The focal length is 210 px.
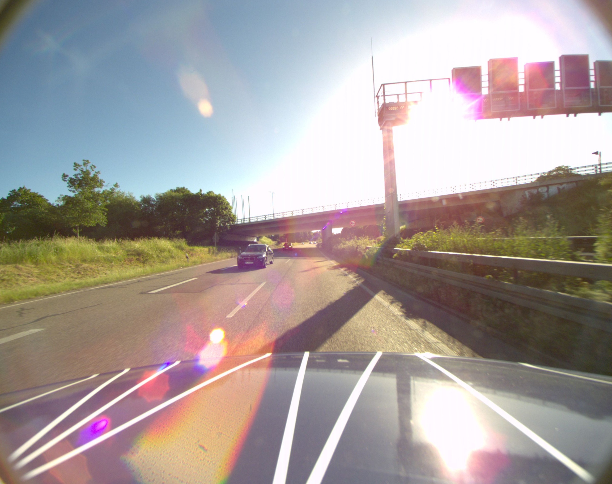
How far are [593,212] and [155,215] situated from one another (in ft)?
194

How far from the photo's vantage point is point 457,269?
219 inches

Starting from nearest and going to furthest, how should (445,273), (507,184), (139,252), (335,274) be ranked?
(445,273) → (335,274) → (139,252) → (507,184)

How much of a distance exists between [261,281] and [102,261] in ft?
43.0

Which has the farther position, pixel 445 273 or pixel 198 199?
pixel 198 199

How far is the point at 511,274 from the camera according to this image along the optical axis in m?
3.64

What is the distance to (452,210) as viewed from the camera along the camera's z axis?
41898 mm

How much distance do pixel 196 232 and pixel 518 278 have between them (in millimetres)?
47321

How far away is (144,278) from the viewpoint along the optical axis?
38.8ft

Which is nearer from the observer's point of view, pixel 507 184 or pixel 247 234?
pixel 507 184

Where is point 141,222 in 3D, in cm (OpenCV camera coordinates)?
(-2987, -402, 3879)

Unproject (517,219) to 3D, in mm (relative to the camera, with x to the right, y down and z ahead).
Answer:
(24636, -2962, 25226)

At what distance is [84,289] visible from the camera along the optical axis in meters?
8.84

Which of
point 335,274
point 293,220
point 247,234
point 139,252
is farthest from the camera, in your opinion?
point 247,234

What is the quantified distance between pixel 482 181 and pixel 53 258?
1694 inches

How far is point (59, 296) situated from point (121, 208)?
38.3 metres

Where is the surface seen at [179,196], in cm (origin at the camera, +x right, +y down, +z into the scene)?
(-2717, -1019, 4568)

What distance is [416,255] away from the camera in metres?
6.94

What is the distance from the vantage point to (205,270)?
14161 mm

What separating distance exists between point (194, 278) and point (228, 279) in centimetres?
210

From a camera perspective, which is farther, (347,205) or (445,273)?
(347,205)

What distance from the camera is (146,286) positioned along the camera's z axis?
30.3ft

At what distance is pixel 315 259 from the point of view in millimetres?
19771
